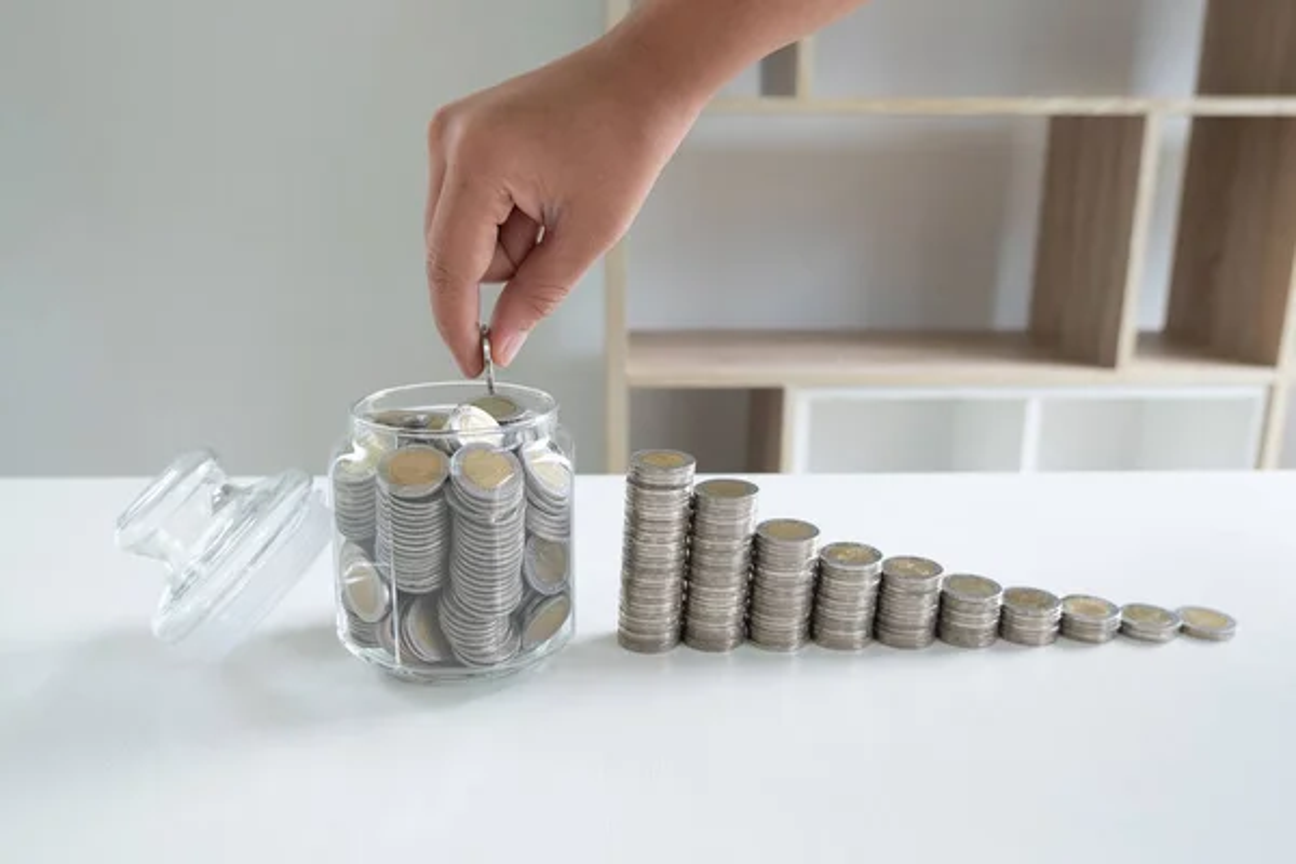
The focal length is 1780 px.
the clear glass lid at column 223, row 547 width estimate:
3.3 inches
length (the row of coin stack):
9.8 inches
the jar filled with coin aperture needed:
3.6 inches
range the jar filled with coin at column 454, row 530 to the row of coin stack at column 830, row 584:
6.4 inches
